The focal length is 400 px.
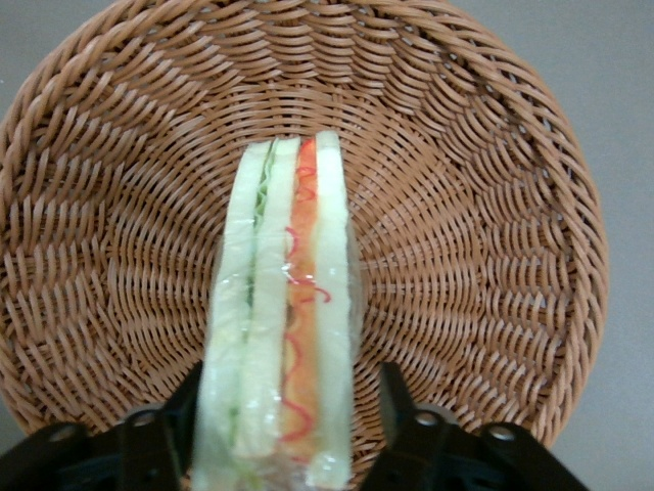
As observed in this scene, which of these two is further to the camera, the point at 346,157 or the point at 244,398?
the point at 346,157

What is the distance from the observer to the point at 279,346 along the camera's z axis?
12.8 cm

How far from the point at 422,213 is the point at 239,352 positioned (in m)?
0.129

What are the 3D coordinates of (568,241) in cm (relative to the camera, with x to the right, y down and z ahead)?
(10.7, -0.4, 17.6)

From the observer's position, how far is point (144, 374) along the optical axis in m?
0.235

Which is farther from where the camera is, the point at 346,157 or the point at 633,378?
the point at 633,378

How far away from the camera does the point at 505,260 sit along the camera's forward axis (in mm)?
211

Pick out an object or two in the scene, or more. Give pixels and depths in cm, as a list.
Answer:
- sandwich (282, 307): 13.6 cm

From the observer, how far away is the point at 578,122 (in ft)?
0.729

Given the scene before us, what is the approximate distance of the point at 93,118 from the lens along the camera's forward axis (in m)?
0.184

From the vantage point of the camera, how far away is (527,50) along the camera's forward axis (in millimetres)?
216

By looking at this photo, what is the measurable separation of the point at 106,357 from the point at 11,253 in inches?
2.95

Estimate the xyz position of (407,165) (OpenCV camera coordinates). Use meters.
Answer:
(0.041, -0.046, 0.212)

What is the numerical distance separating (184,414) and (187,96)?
153 millimetres

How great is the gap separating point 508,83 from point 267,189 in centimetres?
10.8

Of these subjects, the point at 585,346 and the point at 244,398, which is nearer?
the point at 244,398

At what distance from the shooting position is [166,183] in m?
0.215

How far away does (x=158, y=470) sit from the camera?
85 mm
